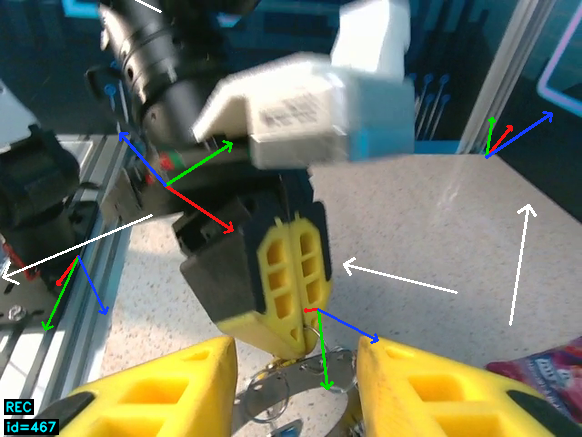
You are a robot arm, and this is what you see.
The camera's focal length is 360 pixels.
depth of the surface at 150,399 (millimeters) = 73
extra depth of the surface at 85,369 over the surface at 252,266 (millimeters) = 185
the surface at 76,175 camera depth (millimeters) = 363
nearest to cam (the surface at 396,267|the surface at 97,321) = surface at 97,321
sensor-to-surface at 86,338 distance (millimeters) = 348
